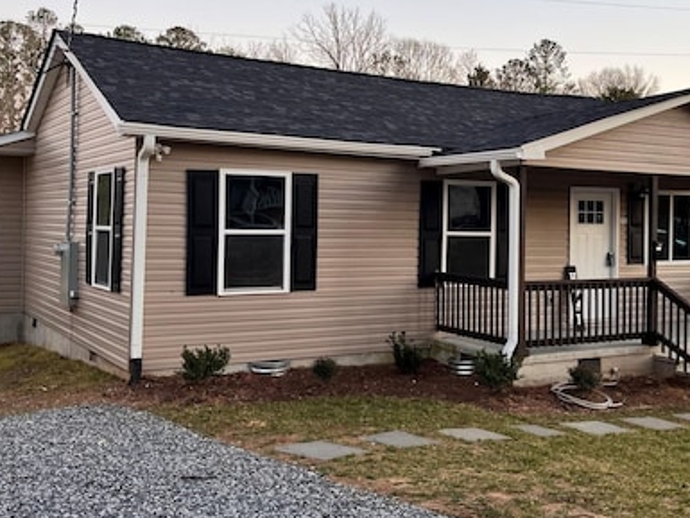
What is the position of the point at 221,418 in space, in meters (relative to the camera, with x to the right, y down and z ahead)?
(-1.12, 1.45, 7.70)

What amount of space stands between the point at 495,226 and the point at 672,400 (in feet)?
10.3

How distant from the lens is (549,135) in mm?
8816

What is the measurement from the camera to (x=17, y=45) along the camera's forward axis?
101 feet

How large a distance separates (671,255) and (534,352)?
4198 mm

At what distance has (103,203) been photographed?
401 inches

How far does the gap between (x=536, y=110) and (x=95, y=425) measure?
30.5ft

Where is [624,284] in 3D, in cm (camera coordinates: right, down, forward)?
(340, 31, 982)

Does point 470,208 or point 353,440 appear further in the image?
point 470,208

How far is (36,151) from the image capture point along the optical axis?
13.3 metres

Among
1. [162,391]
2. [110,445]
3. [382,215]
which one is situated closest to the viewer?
[110,445]

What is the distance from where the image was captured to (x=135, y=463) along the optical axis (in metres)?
5.97

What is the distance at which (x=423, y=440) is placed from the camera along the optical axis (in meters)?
6.93

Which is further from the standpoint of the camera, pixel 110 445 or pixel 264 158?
pixel 264 158

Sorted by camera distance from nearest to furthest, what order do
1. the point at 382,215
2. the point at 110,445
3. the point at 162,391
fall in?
the point at 110,445
the point at 162,391
the point at 382,215

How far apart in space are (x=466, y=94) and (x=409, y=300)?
188 inches

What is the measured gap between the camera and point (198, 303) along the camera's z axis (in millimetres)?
9236

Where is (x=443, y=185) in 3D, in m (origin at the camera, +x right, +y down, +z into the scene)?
(1.28, -0.95, 10.54)

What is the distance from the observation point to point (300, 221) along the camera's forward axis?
9.63 meters

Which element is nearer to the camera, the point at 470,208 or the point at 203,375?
the point at 203,375

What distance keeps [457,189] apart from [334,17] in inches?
983

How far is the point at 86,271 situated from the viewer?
420 inches

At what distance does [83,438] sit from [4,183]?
8.31 meters
